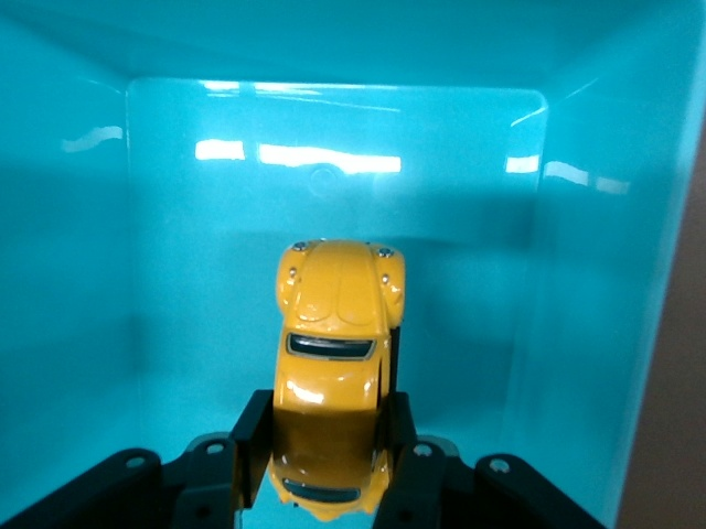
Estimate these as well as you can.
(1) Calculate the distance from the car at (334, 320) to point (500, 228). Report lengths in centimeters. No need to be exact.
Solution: 12
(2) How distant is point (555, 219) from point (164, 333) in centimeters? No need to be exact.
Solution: 22
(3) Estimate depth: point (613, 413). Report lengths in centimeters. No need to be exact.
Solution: 14
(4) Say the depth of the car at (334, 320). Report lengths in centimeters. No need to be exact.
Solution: 14
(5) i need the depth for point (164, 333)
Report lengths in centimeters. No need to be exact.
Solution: 25
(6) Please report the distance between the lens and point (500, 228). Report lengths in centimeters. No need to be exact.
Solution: 22
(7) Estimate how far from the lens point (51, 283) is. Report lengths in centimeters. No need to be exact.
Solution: 19
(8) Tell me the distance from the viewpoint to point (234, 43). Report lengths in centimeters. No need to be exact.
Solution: 17
